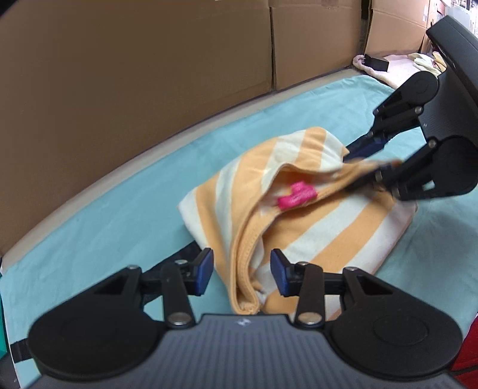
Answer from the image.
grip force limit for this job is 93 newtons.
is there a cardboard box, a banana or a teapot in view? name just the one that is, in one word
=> cardboard
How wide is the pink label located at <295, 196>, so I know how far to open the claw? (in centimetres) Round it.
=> 2 centimeters
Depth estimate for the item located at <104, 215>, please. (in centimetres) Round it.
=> 26 centimeters
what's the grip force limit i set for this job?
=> the grip force limit is 93 newtons.
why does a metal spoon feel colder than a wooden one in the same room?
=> metal conducts heat away from your hand faster than wood does, so it feels colder.
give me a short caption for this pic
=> a black robot hand reaches for a bunched-up piece of cloth on a tabletop.
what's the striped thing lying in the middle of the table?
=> it's a crumpled piece of striped fabric, probably a shirt or similar garment.
